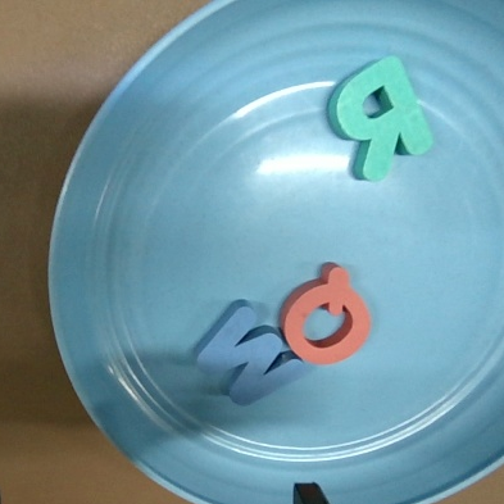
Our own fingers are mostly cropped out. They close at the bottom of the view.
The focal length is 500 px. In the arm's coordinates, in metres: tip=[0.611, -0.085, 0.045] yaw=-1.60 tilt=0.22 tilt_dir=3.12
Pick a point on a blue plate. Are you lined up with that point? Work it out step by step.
Blue plate: pixel (210, 195)
Going straight down, the gripper lands at: (151, 439)
Offset right in the image ~ 0.023 m
Offset up in the image ~ 0.091 m
Image right, in the arm's axes = (cos(yaw), sin(yaw)) = (cos(-1.60), sin(-1.60)) = (-0.029, -1.000)
Image up, in the arm's axes = (-sin(yaw), cos(yaw)) = (1.000, -0.029)
Move = offset right * image right + offset up * image up = 0.023 * (-0.029, -1.000) + 0.091 * (1.000, -0.029) = (0.090, -0.026) m
Target = tip + move = (0.611, -0.085) + (0.090, -0.026) = (0.701, -0.111) m
Distance to move = sqrt(0.090**2 + (-0.026)**2) = 0.094 m
Lined up (within 0.02 m)? 0.094 >= 0.02, so no
